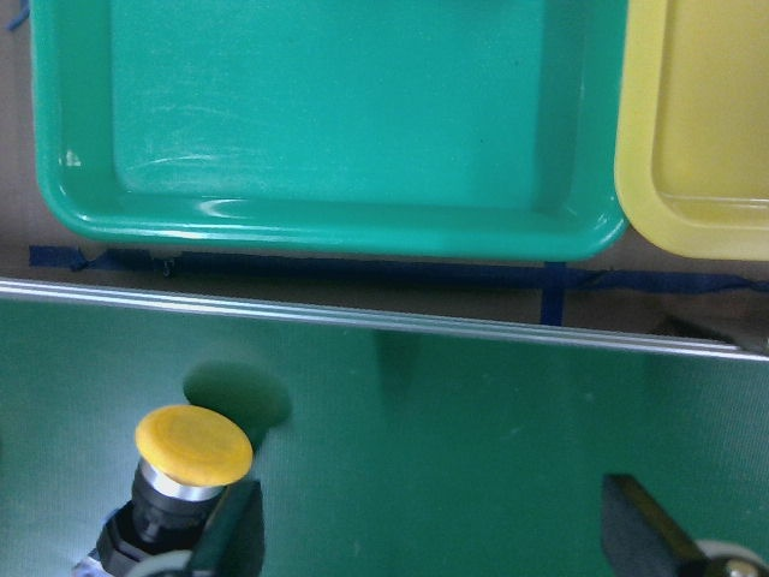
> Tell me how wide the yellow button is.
About 3.8 centimeters
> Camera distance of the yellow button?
About 19.2 centimeters
